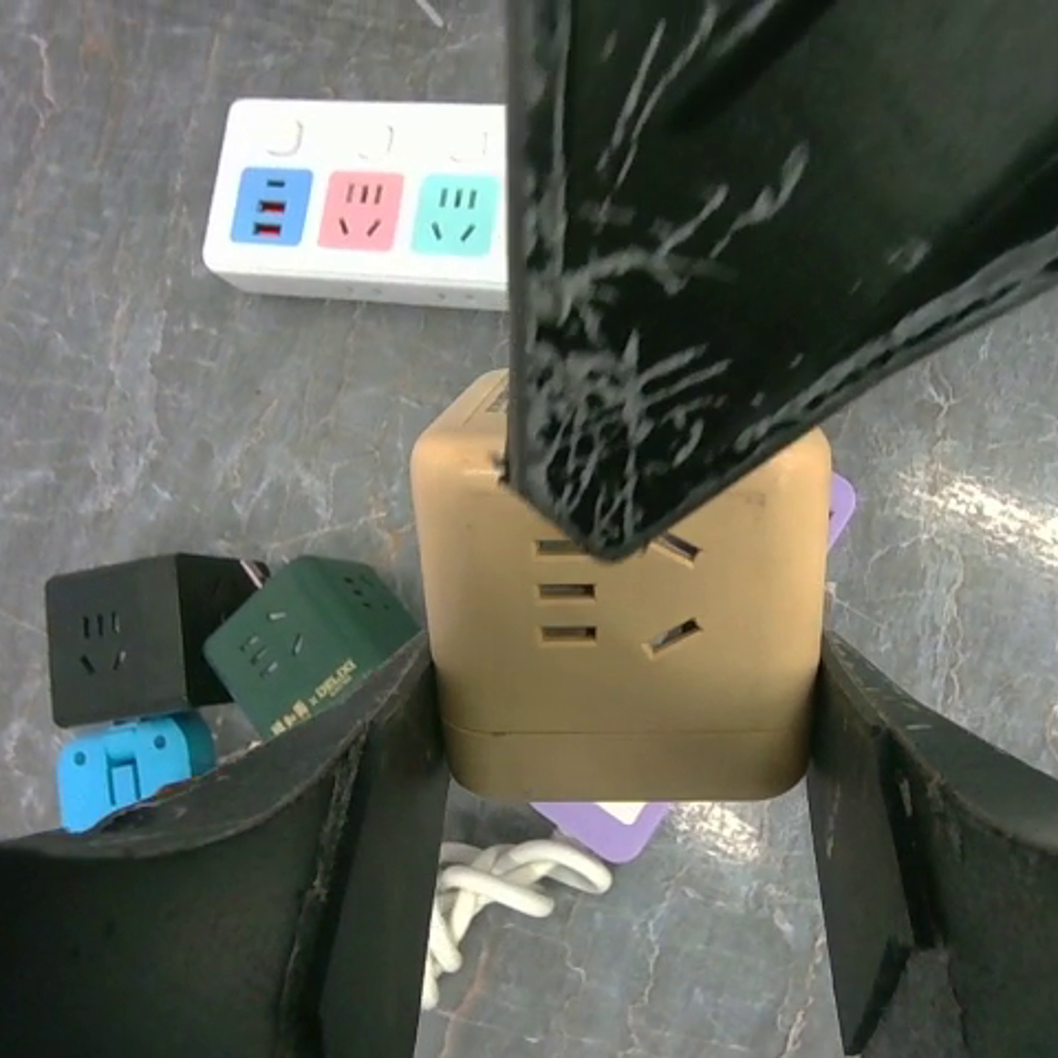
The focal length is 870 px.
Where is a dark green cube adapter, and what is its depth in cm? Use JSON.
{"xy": [327, 622], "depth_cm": 30.9}
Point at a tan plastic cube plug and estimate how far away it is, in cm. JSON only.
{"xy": [644, 677], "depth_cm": 11.9}
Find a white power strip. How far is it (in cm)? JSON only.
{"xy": [340, 199], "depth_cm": 35.7}
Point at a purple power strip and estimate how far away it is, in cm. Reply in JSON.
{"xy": [620, 832], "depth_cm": 30.1}
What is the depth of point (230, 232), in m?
0.365
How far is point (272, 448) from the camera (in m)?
0.384
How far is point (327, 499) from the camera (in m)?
0.376
